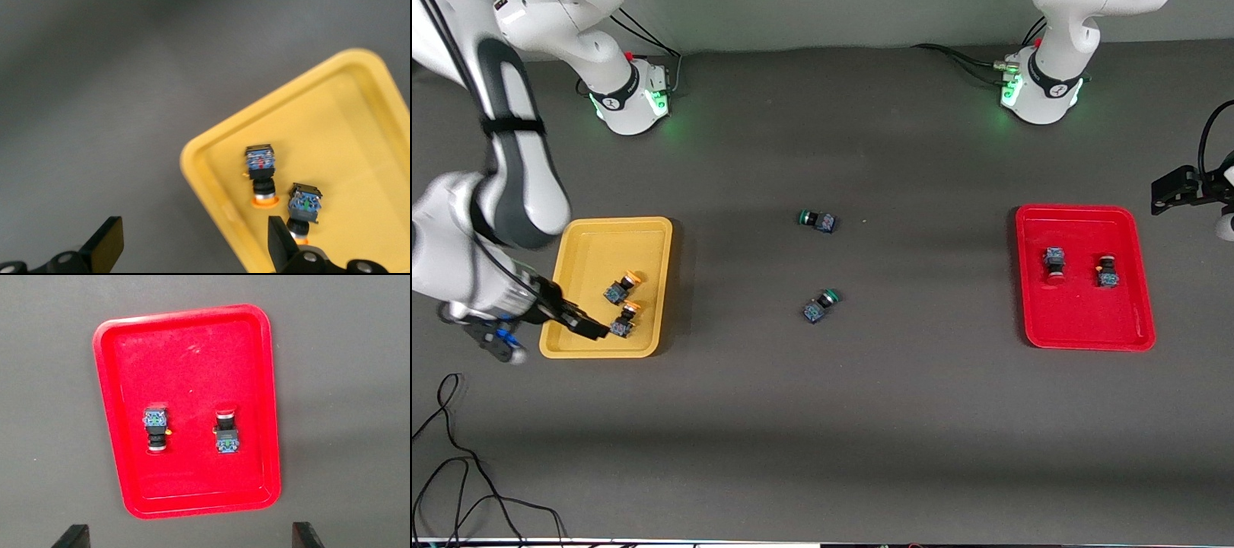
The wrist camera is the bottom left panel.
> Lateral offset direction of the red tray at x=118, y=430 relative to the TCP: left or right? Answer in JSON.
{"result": "left"}
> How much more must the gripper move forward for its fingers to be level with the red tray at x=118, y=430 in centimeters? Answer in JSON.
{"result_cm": 40.6}
